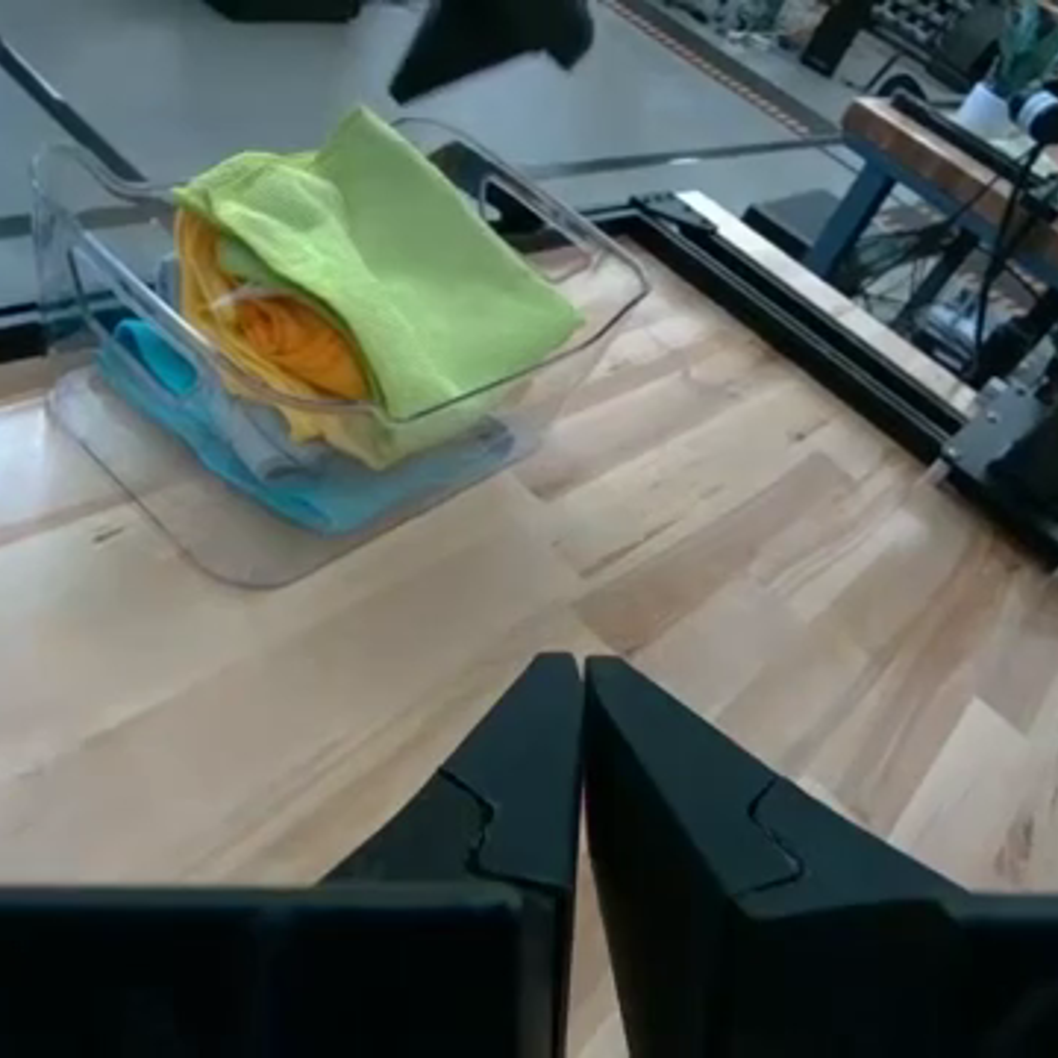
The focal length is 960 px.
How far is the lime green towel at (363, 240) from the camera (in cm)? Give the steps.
True span ≈ 14.2 cm
Edges: (281, 157), (500, 378)
Apparent span = √((500 - 281)² + (378 - 157)²) = 311 px
Distance = focal length · true span / apparent span = 960 · 14.2 / 311 = 43.8 cm
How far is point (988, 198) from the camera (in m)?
1.585
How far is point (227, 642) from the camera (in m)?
0.360
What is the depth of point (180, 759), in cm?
32.0
